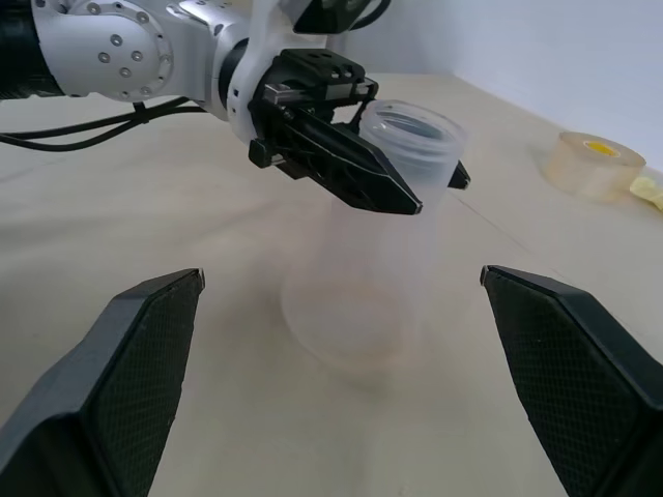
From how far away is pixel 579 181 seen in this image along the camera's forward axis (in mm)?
472

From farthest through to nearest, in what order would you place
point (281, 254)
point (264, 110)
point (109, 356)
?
point (281, 254), point (264, 110), point (109, 356)

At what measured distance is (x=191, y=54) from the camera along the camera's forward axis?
0.229 m

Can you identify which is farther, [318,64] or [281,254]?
[281,254]

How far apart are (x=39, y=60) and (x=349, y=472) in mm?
254

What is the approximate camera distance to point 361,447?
0.638 feet

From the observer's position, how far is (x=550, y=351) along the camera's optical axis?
7.4 cm

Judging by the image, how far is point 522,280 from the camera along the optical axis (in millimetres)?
85

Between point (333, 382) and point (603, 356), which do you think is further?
point (333, 382)

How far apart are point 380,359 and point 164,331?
181 millimetres

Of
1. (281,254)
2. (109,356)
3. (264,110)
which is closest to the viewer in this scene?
(109,356)

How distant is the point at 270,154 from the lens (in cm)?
20.4

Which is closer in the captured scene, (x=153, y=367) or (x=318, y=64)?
(x=153, y=367)

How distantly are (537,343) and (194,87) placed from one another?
0.231 metres

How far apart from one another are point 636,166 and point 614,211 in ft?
0.191

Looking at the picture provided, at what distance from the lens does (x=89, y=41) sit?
0.207m

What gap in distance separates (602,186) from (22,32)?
541mm

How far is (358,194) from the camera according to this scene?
17.9 cm

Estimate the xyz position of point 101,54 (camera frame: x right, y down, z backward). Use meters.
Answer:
(-0.119, -0.103, -0.213)

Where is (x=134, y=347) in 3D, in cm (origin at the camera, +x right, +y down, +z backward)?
(-3.1, 1.6, -6.5)

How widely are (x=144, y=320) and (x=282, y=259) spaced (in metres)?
0.227

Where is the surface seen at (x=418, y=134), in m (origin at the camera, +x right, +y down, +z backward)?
(0.044, -0.054, -0.194)

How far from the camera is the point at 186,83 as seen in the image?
23.9cm
